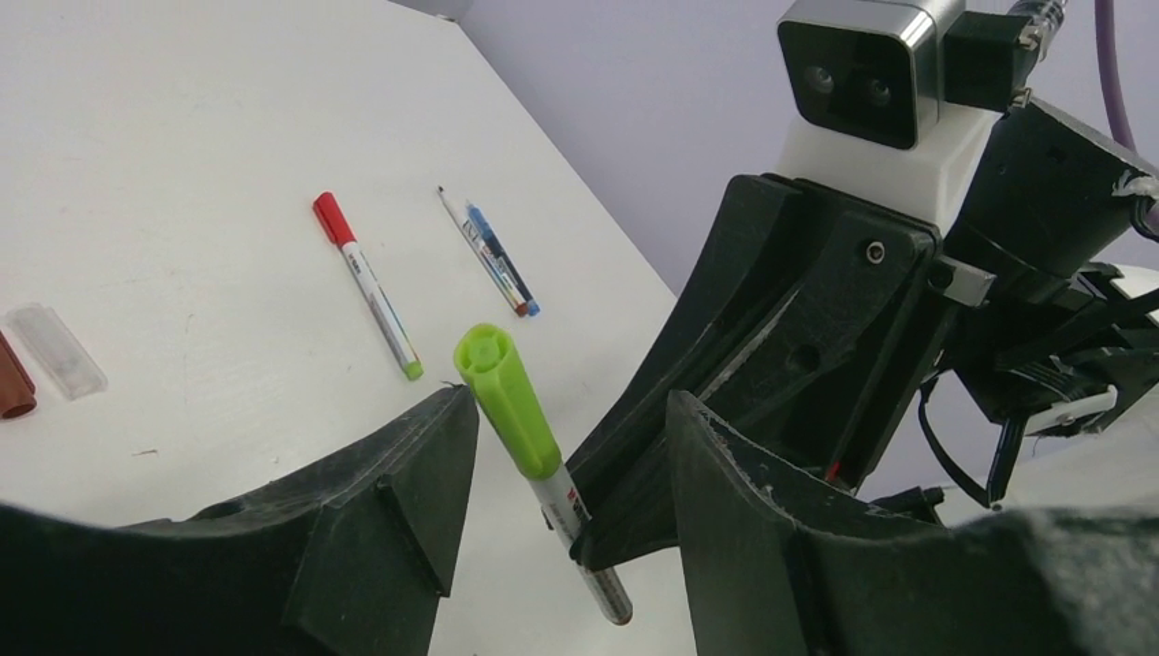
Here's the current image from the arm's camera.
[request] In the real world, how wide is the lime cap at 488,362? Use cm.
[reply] That'd be about 1 centimetre.
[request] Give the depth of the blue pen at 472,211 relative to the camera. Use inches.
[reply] It's 20 inches away.
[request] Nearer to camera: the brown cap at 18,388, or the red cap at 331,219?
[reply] The brown cap.
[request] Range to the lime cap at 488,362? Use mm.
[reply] Roughly 118 millimetres from the viewpoint.
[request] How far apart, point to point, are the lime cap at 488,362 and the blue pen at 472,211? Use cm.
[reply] approx 42 centimetres
